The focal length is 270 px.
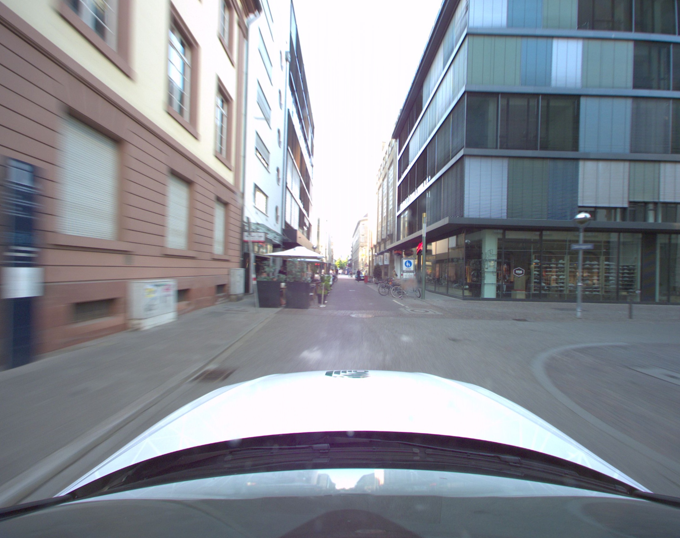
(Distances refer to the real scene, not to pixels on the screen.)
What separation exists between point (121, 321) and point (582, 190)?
19.7 meters

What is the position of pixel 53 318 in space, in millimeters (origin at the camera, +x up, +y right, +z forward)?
(-801, -4683, 4396)

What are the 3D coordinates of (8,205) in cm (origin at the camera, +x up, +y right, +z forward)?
(89, -472, 385)

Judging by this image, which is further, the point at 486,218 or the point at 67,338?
the point at 486,218

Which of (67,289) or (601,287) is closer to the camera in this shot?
(67,289)

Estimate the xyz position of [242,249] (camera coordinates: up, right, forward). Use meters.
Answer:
(0.93, -4.54, 12.49)

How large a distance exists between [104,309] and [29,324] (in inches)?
71.4

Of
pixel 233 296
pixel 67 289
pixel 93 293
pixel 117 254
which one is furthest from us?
pixel 233 296

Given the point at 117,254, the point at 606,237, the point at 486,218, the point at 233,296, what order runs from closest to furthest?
1. the point at 117,254
2. the point at 233,296
3. the point at 486,218
4. the point at 606,237

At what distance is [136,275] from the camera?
622cm

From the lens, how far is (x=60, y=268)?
4.53m

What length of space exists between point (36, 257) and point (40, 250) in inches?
4.6

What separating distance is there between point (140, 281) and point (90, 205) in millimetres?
1790

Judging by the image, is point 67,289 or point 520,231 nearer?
point 67,289

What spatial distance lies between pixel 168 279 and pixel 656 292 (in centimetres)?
2286

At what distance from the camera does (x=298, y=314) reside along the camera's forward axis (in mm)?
8645

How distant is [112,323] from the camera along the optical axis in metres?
5.53

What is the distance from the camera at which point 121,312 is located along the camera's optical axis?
18.9 ft

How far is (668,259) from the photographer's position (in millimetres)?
15496

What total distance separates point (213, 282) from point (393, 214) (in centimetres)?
2688

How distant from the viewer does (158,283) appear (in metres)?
6.41

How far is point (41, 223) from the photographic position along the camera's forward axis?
12.9 ft

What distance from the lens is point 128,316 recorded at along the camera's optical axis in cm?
601
